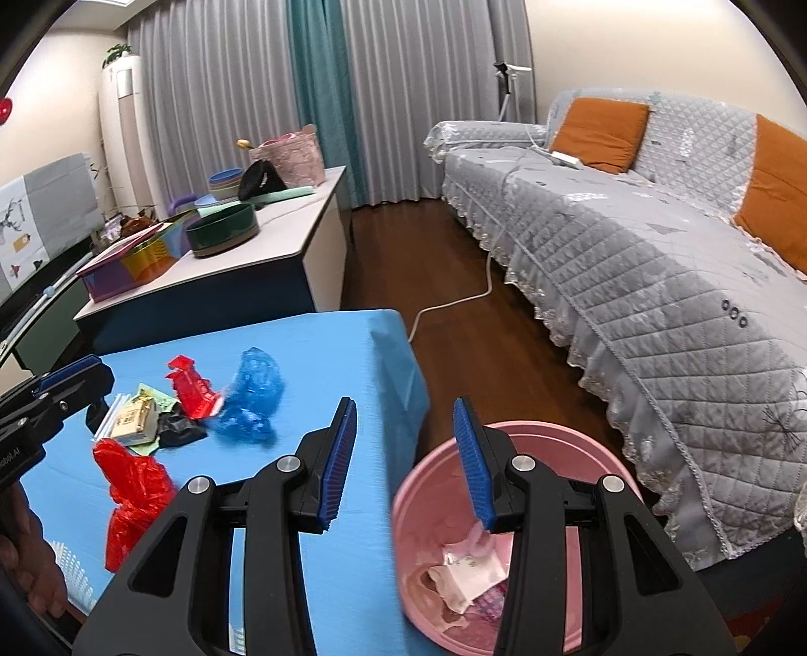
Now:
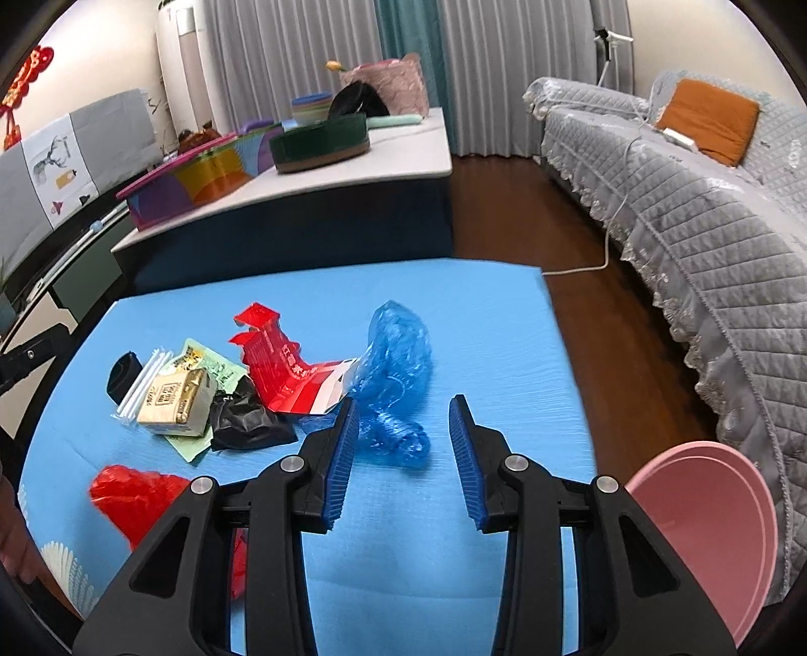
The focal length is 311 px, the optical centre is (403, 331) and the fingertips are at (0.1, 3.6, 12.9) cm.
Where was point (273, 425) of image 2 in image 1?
[193, 427]
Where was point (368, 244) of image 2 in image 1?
[255, 308]
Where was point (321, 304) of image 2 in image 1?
[224, 353]
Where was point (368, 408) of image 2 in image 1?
[236, 408]
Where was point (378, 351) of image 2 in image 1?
[241, 375]
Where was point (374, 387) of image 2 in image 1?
[239, 395]
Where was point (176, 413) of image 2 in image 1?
[136, 426]
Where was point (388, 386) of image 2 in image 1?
[248, 395]
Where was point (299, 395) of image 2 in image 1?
[207, 408]
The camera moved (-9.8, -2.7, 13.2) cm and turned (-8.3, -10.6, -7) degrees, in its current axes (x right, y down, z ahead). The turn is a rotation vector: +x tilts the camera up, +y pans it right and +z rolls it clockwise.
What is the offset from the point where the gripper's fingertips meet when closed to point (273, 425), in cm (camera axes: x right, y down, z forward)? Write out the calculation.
Same point in image 1: (193, 427)
Lens distortion: too large to triangulate
Estimated depth ≈ 19.3 cm
Right of the camera ≈ -8.9 cm
Down from the camera ≈ 6.4 cm
From the fingertips = (right, down, depth) − fingertips = (-8.9, 6.4, 19.3) − (0.1, 3.6, 12.9) = (-9.0, 2.8, 6.4) cm
Between the fingers? no
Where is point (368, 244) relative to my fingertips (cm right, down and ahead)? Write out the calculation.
Same point in image 1: (255, 308)
Lens distortion: too large to triangulate
Estimated depth ≈ 33.2 cm
Right of the camera ≈ -3.8 cm
Down from the camera ≈ -9.5 cm
From the fingertips = (right, down, depth) − fingertips = (-3.8, -9.5, 33.2) − (0.1, 3.6, 12.9) = (-3.9, -13.1, 20.3) cm
Between the fingers? no
